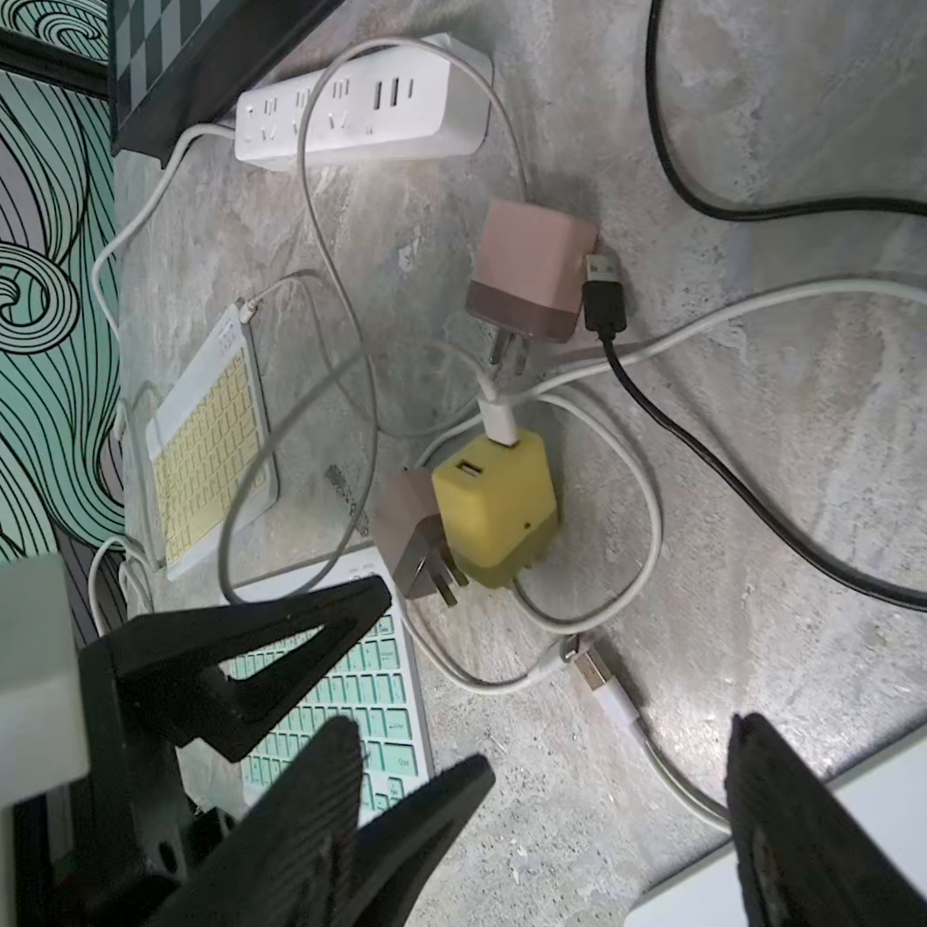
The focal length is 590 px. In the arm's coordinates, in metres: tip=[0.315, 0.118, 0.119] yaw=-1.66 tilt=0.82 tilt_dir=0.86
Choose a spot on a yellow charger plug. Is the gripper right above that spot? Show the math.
Yellow charger plug: pixel (496, 496)
Where the gripper would land: (785, 579)
Error right in the image ≈ -0.091 m
Error up in the image ≈ 0.019 m
Image right, in the arm's axes = (cos(yaw), sin(yaw)) = (cos(-1.66), sin(-1.66)) = (-0.089, -0.996)
Image up, in the arm's axes = (-sin(yaw), cos(yaw)) = (0.996, -0.089)
Move = error right · image right + error up · image up = -0.091 · (-0.089, -0.996) + 0.019 · (0.996, -0.089) = (0.027, 0.089) m
Target = tip + move = (0.315, 0.118) + (0.027, 0.089) = (0.342, 0.207) m
Distance to move = √(0.027² + 0.089²) = 0.093 m
Lined up (within 0.02 m)? 0.093 ≥ 0.02, so no
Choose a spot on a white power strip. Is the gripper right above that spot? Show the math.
White power strip: pixel (403, 106)
Where the gripper would land: (785, 579)
Error right in the image ≈ -0.161 m
Error up in the image ≈ 0.175 m
Image right, in the arm's axes = (cos(yaw), sin(yaw)) = (cos(-1.66), sin(-1.66)) = (-0.089, -0.996)
Image up, in the arm's axes = (-sin(yaw), cos(yaw)) = (0.996, -0.089)
Move = error right · image right + error up · image up = -0.161 · (-0.089, -0.996) + 0.175 · (0.996, -0.089) = (0.189, 0.145) m
Target = tip + move = (0.315, 0.118) + (0.189, 0.145) = (0.504, 0.263) m
Distance to move = √(0.189² + 0.145²) = 0.238 m
Lined up (within 0.02 m)? 0.238 ≥ 0.02, so no
